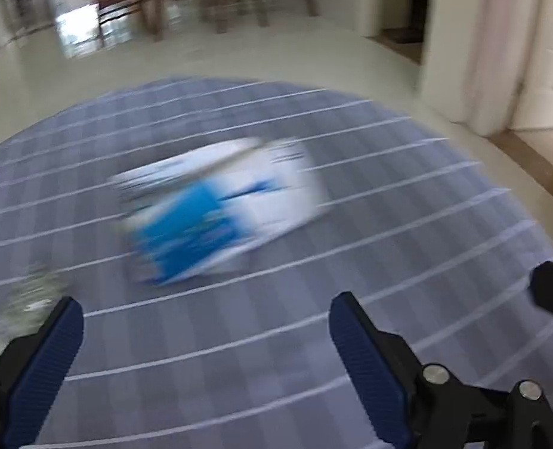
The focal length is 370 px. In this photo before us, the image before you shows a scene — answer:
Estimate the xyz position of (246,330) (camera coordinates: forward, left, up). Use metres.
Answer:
(0.173, 0.013, -0.051)

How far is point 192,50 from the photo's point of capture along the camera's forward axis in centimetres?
217.6

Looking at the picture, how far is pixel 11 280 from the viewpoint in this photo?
0.602 feet

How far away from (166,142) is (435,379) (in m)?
0.261

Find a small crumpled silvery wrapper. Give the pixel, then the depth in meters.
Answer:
(22, 311), 0.170 meters

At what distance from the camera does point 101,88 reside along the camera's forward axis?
5.948ft

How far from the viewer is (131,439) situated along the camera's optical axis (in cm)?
13.0

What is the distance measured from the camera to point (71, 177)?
249 millimetres

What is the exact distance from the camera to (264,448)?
13.3 centimetres

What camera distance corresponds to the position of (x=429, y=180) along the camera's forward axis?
255mm

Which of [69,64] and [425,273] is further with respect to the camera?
[69,64]

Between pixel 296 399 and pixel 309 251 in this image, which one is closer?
pixel 296 399

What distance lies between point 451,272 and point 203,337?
151 mm

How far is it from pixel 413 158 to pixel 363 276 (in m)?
0.119

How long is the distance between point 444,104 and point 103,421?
6.112ft

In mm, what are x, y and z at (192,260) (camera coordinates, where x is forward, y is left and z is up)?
(193, 44, -19)

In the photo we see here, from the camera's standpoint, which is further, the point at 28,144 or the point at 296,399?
the point at 28,144

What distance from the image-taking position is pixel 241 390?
151mm

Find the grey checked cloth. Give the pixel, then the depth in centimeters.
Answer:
(201,400), 14.7 centimeters
